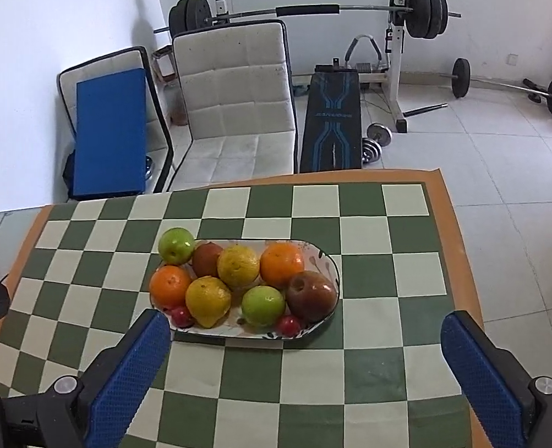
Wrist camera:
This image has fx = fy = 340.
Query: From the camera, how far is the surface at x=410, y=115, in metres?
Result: 1.939 metres
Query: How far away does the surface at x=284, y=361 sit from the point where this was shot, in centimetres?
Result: 42.2 centimetres
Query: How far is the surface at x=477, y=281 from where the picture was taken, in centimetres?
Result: 119.3 centimetres
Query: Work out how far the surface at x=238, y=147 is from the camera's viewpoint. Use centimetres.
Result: 120.9 centimetres
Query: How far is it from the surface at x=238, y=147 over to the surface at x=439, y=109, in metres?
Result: 1.508 metres
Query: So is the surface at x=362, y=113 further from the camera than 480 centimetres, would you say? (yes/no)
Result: no
